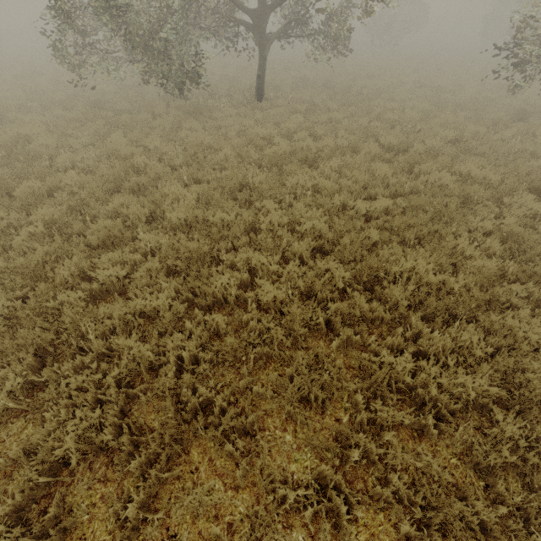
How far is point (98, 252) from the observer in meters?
5.11

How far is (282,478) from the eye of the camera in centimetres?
291

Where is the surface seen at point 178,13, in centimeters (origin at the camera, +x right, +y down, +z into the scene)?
(-301, -841, 887)

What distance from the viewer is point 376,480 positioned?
2904mm

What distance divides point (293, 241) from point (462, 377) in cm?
339

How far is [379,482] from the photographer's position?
114 inches

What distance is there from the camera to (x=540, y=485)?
275 cm

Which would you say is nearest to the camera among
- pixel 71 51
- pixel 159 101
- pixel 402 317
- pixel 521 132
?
pixel 402 317

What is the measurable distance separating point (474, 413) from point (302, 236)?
4.05 metres

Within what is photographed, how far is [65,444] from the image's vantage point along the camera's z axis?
2672 mm

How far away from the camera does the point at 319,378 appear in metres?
3.24

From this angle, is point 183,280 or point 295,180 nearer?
point 183,280

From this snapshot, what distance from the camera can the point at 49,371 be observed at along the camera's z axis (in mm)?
3510

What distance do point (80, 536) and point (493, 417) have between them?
4.63 m

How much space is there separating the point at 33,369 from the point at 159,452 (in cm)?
213

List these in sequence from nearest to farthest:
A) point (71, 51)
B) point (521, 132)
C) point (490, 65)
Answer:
1. point (521, 132)
2. point (490, 65)
3. point (71, 51)

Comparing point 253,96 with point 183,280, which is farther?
point 253,96

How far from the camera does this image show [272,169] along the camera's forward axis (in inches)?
309

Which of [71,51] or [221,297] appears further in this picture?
[71,51]

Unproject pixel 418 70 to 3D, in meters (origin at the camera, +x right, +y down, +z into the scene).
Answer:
(11.85, -15.97, 21.61)

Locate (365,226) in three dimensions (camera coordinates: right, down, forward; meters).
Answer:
(2.09, -0.97, 5.94)

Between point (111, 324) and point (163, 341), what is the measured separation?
0.93 m
